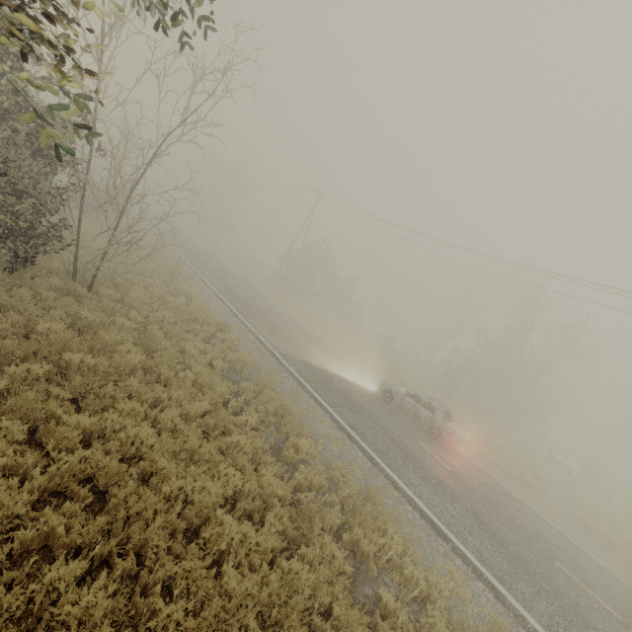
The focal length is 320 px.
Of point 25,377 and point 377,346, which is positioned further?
point 377,346

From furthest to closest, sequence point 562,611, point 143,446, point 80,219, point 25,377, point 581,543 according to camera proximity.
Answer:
point 581,543
point 80,219
point 562,611
point 25,377
point 143,446

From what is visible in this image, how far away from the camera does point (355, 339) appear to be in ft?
97.5

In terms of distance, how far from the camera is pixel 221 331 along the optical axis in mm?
13047

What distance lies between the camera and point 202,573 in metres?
4.06

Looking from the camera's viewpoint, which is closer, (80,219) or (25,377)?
(25,377)

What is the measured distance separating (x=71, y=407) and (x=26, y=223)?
20.5ft

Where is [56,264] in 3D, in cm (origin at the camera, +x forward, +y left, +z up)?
(1067, 875, 175)

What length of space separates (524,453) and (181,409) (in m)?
22.7

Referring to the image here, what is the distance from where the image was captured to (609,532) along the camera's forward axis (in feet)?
43.2

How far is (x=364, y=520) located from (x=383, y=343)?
30640mm

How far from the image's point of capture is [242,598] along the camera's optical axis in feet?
13.7

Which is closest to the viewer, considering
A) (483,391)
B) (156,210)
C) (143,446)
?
(143,446)

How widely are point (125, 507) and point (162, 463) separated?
0.94 meters

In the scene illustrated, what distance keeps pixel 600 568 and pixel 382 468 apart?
8369mm

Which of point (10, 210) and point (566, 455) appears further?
point (566, 455)

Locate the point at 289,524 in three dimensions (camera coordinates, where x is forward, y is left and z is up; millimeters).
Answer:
(5785, 479, -3824)

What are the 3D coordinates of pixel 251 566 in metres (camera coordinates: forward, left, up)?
(4.95, 1.01, -3.92)

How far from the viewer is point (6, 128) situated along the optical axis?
27.4 ft

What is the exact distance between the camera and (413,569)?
605 cm

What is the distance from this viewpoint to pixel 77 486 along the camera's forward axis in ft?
15.8

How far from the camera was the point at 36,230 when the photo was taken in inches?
368
